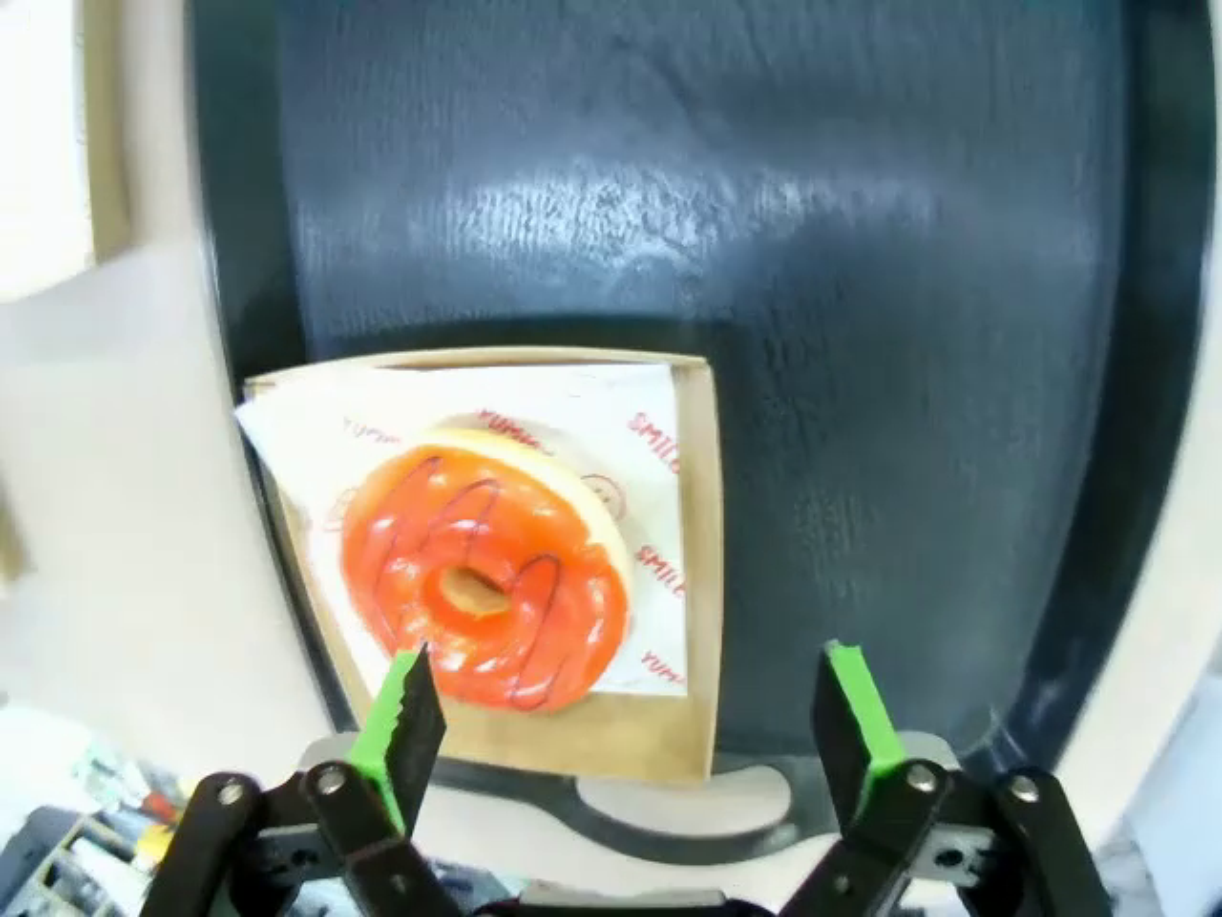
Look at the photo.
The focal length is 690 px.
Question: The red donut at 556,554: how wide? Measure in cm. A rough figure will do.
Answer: That'd be about 9cm.

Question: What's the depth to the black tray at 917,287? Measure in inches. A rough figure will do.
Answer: Its depth is about 7in.

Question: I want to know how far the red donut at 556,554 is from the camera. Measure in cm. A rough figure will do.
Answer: Maybe 19cm.

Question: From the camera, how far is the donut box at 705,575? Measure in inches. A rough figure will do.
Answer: 7in.

